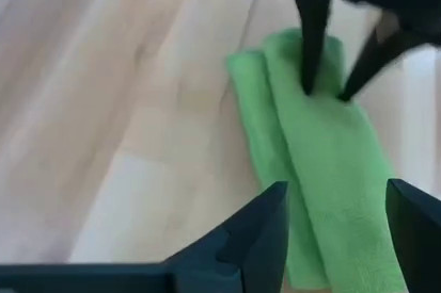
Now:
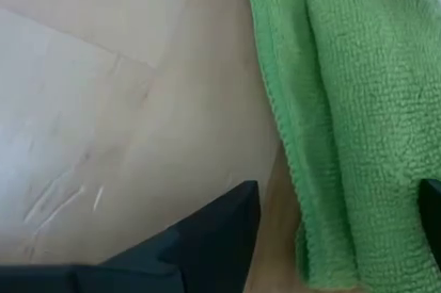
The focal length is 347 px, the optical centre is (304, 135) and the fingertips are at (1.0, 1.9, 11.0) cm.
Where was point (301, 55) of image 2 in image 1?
[276, 152]
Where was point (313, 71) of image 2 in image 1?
[285, 160]
